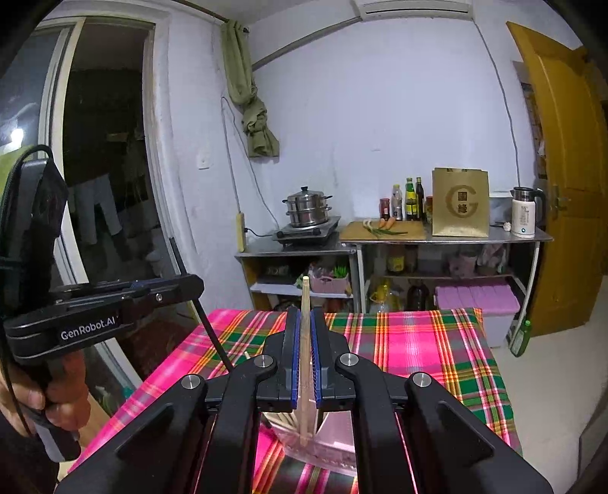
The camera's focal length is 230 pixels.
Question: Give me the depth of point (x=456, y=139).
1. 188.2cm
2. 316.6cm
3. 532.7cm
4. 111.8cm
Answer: 4. 111.8cm

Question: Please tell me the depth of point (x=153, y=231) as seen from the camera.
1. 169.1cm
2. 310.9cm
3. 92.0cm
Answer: 1. 169.1cm

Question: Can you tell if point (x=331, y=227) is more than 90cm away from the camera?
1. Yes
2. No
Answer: 1. Yes

